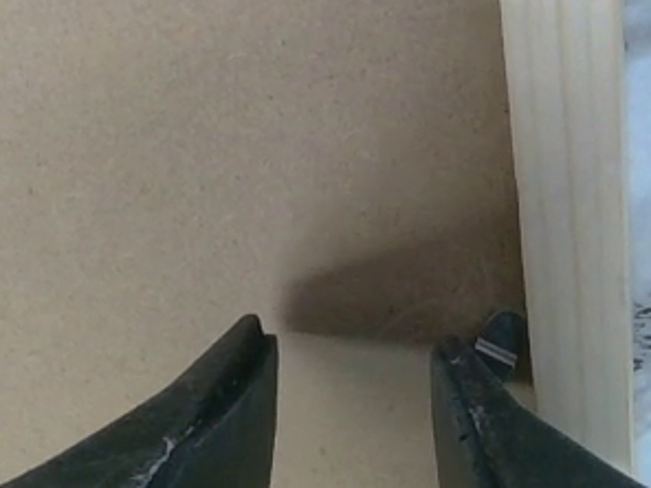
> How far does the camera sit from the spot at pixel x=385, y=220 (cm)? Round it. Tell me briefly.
The range from the camera to the spot at pixel x=385, y=220 is 16 cm.
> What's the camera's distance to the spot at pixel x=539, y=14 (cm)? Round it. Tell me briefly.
The range from the camera to the spot at pixel x=539, y=14 is 13 cm.
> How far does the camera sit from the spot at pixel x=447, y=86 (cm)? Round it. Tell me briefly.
In camera coordinates, the spot at pixel x=447, y=86 has a depth of 14 cm.
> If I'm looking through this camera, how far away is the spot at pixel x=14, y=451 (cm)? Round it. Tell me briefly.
Seen from the camera, the spot at pixel x=14, y=451 lies at a depth of 20 cm.
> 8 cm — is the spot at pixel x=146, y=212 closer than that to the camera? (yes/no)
no
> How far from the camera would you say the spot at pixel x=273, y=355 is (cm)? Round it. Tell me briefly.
The camera sees the spot at pixel x=273, y=355 at a depth of 15 cm.
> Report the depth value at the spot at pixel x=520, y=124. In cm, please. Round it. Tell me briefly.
The z-distance from the camera to the spot at pixel x=520, y=124 is 14 cm.
